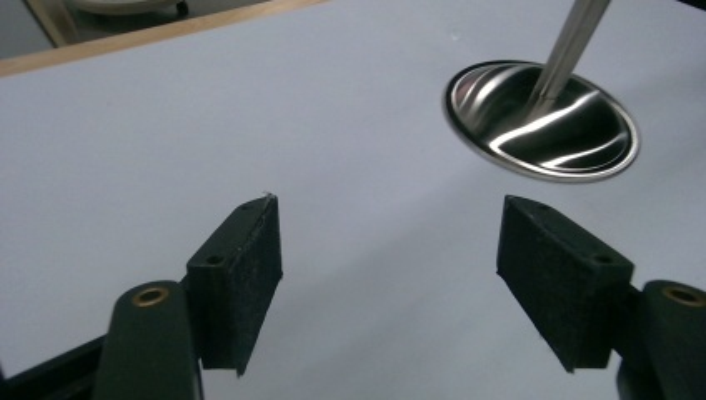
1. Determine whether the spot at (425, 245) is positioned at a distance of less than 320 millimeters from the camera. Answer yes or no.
yes
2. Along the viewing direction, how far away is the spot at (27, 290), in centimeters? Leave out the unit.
18.3
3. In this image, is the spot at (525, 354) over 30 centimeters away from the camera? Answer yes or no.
no
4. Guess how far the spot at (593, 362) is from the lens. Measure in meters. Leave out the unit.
0.071
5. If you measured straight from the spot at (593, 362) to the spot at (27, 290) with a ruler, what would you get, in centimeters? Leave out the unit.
24.2
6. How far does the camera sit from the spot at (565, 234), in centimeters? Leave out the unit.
7.9
